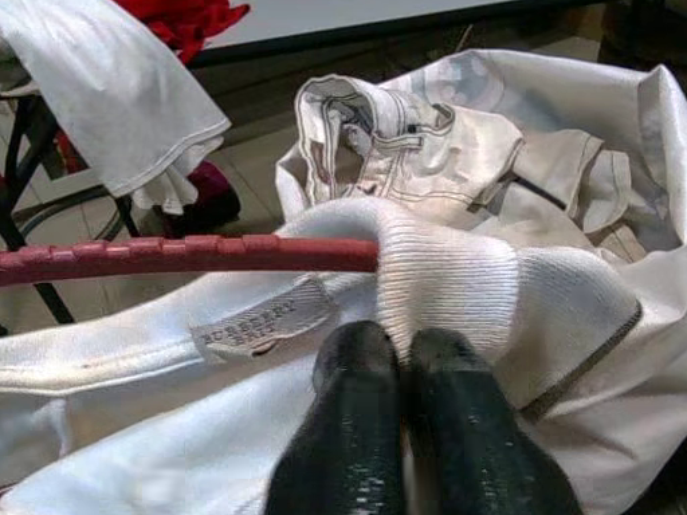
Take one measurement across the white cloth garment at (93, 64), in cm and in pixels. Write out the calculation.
True size ≈ 17.9 cm
Edges: (52, 112), (133, 19)
Size in pixels = √((133 − 52)² + (112 − 19)²) = 123 px
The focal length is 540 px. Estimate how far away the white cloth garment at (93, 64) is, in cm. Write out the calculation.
Distance from the camera = focal length × true size / size in pixels = 540 × 17.9 / 123 = 78.6 cm
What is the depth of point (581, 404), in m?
0.373
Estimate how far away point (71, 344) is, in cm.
13.8
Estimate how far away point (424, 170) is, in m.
0.529
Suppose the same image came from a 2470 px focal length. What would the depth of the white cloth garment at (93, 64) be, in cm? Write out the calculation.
Distance from the camera = focal length × true size / size in pixels = 2470 × 17.9 / 123 = 359.5 cm
